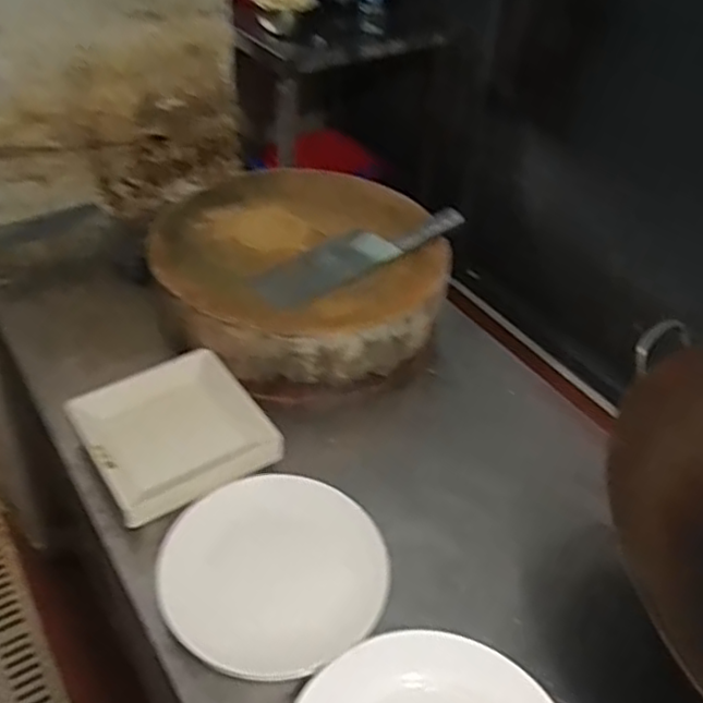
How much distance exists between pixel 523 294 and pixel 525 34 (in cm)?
86.5

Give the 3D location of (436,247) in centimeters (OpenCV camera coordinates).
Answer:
(12.2, -14.8, 106.6)

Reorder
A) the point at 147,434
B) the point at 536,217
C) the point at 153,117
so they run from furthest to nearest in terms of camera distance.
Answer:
the point at 536,217 → the point at 153,117 → the point at 147,434

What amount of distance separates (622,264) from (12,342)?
6.038 ft

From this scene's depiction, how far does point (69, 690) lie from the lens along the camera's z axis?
4.954 feet

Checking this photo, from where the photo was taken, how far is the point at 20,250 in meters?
1.170

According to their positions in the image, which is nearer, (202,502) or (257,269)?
(202,502)

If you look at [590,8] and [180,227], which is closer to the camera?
[180,227]

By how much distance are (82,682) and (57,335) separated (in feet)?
2.448

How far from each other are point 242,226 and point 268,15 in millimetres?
1175

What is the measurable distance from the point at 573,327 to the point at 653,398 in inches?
73.69

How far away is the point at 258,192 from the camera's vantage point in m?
1.172

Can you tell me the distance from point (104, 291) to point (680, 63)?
5.524ft

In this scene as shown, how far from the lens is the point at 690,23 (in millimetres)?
1972

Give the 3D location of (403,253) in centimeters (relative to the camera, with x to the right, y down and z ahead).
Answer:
(7.3, -13.7, 104.0)

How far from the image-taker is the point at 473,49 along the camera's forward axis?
7.183ft

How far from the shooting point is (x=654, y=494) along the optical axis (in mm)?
738

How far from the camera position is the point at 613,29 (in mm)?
2027

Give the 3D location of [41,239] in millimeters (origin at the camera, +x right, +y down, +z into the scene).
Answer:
(-494, -179, 1182)

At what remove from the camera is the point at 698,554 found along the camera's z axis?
0.741m

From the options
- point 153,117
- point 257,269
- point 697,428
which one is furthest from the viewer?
point 153,117

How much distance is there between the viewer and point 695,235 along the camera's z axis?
2254mm

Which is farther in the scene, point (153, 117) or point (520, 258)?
point (520, 258)
